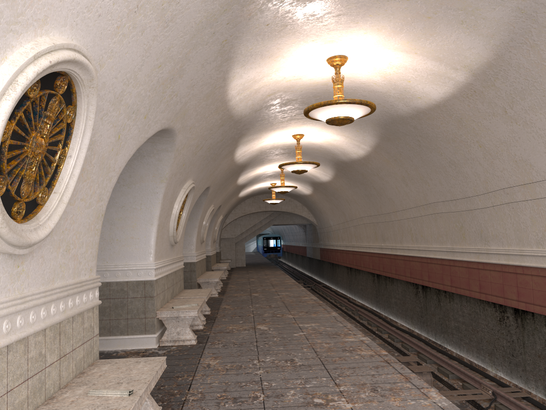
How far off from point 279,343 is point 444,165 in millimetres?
4593

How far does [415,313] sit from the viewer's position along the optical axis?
40.0 ft

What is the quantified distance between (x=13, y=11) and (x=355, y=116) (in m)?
4.99

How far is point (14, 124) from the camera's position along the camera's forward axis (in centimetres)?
239

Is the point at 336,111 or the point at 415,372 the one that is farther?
the point at 415,372

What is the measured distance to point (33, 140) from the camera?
2623 mm

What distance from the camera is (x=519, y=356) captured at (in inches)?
300

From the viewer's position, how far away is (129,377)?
3564 millimetres

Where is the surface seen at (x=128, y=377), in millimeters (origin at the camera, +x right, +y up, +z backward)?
(-1087, -1296, -3552)

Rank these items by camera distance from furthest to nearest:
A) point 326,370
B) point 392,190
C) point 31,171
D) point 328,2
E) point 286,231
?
point 286,231 > point 392,190 > point 326,370 > point 328,2 > point 31,171

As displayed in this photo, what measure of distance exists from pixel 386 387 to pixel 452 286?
5645 mm

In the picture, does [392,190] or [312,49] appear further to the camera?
[392,190]

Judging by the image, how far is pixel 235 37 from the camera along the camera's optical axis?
486cm

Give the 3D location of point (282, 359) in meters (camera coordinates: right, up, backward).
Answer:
(0.12, -1.94, -5.93)

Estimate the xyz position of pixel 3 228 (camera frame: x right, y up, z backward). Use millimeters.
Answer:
(-1346, -119, -2366)

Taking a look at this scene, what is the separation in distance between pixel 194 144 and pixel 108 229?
1780mm

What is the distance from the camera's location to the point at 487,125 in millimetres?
6863

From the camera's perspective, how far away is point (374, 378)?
5001mm

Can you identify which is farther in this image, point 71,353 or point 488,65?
point 488,65

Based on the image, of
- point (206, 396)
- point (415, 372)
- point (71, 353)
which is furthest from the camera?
point (415, 372)

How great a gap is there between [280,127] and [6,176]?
821 centimetres

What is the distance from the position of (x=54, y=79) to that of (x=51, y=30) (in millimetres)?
585

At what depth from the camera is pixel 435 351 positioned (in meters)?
10.3
